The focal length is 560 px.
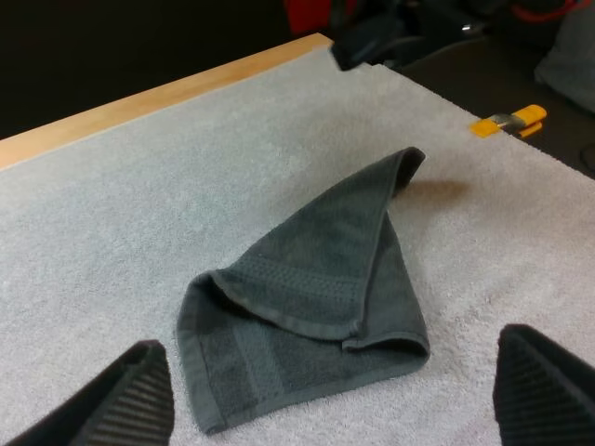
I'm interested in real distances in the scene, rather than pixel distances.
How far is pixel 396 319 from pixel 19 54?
585 mm

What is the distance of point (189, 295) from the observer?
0.488 m

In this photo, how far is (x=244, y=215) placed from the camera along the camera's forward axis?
565 millimetres

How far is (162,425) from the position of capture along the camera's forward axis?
0.316 feet

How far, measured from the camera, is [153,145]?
0.631 metres

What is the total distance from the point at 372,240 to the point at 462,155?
0.194 meters

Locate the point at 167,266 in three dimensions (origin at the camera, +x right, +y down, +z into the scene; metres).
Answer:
(-0.127, 0.030, 0.513)

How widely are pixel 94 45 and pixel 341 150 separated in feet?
1.236

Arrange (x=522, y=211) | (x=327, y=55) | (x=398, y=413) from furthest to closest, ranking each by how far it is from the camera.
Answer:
(x=327, y=55)
(x=522, y=211)
(x=398, y=413)

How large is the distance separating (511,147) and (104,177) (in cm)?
46.1

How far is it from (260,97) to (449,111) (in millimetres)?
238

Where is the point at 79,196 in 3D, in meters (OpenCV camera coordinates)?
(-0.228, -0.037, 0.568)

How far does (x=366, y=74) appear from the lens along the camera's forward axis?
2.520 feet

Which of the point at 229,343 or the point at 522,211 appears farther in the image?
the point at 522,211

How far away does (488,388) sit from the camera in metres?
0.450

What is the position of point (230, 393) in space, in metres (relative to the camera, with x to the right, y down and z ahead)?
(-0.059, 0.121, 0.430)

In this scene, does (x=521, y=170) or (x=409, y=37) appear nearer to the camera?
(x=409, y=37)

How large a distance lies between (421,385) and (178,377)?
0.190m

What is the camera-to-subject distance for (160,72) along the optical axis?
797 millimetres

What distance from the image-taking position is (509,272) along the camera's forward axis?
1.765 feet

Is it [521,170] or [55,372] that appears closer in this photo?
[55,372]

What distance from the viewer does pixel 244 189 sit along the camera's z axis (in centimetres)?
59.2

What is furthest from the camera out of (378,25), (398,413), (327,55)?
(327,55)
